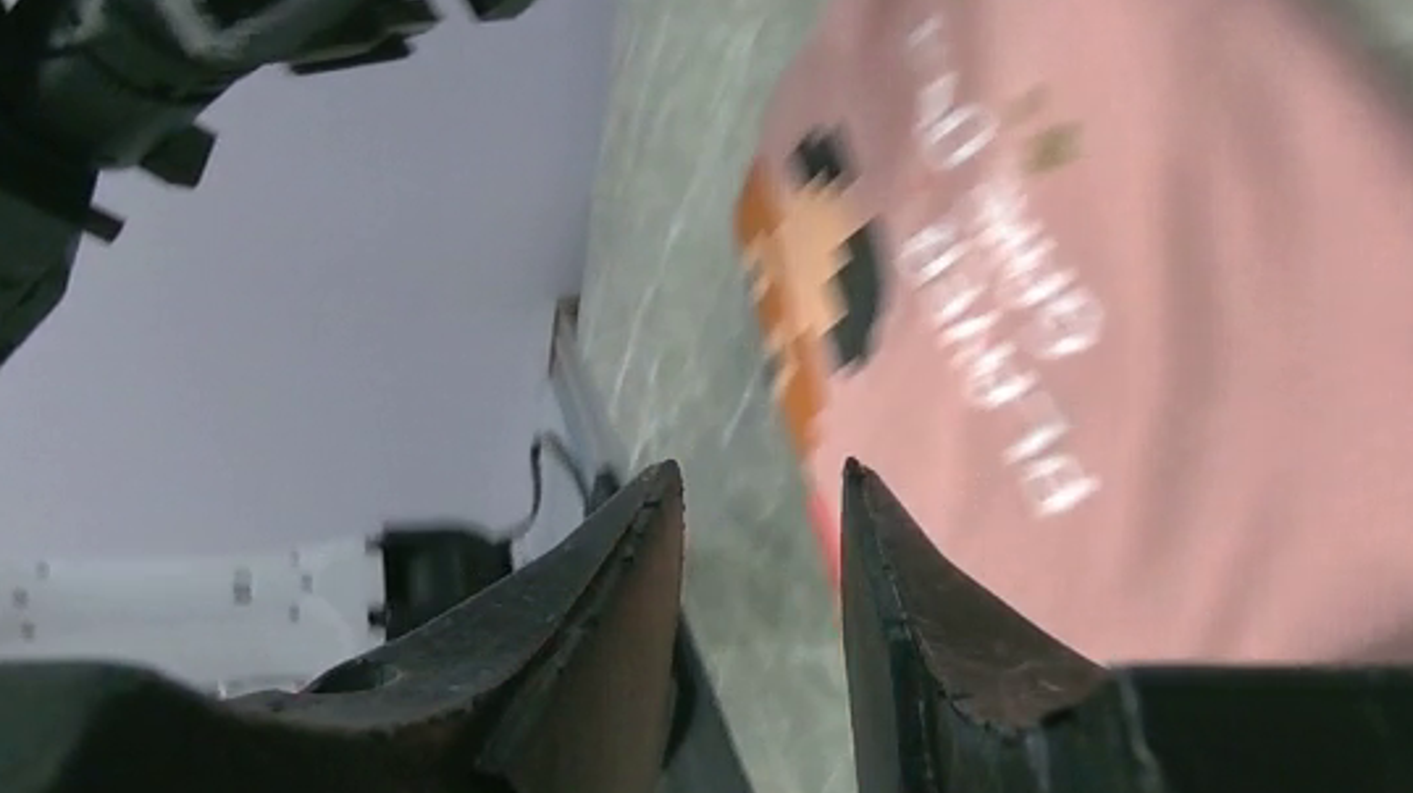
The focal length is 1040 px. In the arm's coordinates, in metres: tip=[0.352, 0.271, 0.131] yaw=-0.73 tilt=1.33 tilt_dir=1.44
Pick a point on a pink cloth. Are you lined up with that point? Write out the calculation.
Pink cloth: pixel (1227, 358)
Spot straight below the gripper: (1249, 473)
Offset right in the picture ≈ -0.003 m
Offset up in the picture ≈ 0.021 m
Picture right, in the arm's axes = (cos(yaw), sin(yaw)) = (cos(-0.73), sin(-0.73)) = (0.745, -0.667)
Picture up, in the arm's axes = (-sin(yaw), cos(yaw)) = (0.667, 0.745)
Move = offset right × picture right + offset up × picture up = -0.003 × (0.745, -0.667) + 0.021 × (0.667, 0.745) = (0.012, 0.018) m
Target = tip + move = (0.352, 0.271) + (0.012, 0.018) = (0.364, 0.289) m
Distance to move = √(0.012² + 0.018²) = 0.022 m
Lined up (within 0.02 m)? 0.022 ≥ 0.02, so no
